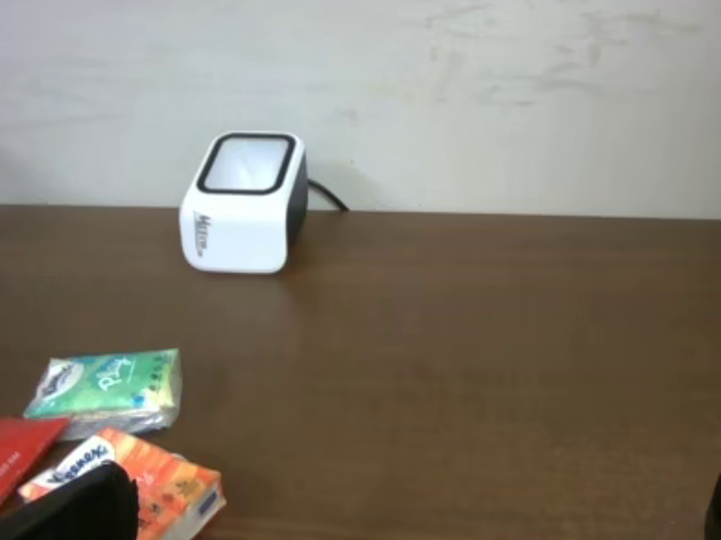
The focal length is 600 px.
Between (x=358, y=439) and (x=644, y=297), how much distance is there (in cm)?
26.9

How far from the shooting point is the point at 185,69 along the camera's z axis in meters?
0.59

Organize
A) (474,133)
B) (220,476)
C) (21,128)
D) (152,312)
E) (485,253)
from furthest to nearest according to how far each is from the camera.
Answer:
(21,128) → (474,133) → (485,253) → (152,312) → (220,476)

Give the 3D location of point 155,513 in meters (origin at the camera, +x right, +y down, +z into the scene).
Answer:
(-0.090, 0.108, 0.271)

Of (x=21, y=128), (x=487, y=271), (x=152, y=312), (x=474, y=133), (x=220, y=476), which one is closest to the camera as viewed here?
(x=220, y=476)

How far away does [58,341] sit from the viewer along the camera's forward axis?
44.1 centimetres

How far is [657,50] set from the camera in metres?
0.53

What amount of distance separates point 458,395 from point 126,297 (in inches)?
11.07

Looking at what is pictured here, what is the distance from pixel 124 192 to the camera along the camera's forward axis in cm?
66.8

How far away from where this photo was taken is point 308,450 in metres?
0.33

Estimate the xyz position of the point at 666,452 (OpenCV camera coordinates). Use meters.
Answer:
(0.170, 0.101, 0.314)

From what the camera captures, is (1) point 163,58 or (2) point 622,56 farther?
(1) point 163,58

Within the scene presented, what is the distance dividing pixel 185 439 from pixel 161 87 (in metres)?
0.39

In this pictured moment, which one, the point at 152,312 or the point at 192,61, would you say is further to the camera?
the point at 192,61

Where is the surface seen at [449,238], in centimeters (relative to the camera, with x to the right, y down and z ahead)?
(8.6, -3.0, 57.1)

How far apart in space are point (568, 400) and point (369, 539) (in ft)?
0.50

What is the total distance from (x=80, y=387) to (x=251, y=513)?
0.420 ft

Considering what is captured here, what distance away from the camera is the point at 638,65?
535mm

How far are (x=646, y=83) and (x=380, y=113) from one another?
25.4 cm

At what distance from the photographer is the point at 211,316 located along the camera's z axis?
46.3 cm

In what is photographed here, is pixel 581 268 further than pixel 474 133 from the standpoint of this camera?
No

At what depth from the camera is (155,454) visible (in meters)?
0.30

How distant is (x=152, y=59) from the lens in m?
0.59
